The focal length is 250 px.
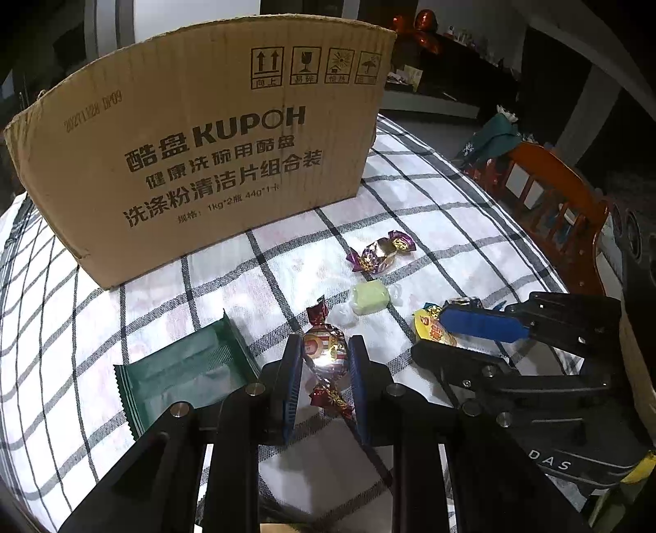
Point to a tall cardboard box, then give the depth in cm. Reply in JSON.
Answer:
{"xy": [204, 156], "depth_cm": 11.5}

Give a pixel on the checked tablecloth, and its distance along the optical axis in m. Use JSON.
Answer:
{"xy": [431, 213], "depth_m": 0.223}

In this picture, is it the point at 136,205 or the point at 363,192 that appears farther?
the point at 363,192

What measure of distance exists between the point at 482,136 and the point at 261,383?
0.524m

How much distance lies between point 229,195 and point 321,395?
0.424 ft

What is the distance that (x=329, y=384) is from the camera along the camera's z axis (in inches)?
4.51

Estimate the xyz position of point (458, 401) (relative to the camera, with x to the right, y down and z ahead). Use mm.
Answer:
(85, 78, 130)

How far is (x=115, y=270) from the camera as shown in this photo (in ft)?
0.434

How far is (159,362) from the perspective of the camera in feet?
0.383

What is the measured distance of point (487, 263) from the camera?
19.8cm

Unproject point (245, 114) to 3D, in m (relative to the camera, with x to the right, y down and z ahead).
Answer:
(-0.042, -0.086, 0.107)

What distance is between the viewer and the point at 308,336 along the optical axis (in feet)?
0.392

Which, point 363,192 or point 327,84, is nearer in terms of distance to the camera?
point 327,84

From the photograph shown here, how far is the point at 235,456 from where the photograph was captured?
0.049 meters

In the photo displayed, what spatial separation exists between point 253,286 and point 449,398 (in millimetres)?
147

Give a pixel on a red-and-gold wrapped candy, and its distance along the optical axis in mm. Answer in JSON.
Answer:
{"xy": [323, 356], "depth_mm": 112}

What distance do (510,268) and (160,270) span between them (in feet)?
1.007

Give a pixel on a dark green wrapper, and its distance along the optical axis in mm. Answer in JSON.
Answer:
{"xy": [184, 369], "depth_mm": 117}

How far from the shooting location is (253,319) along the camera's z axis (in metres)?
0.149

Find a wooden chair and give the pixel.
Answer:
(553, 197)

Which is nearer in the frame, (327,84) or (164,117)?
(164,117)

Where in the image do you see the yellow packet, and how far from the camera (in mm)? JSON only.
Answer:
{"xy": [429, 328], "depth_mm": 135}

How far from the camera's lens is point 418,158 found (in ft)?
0.930
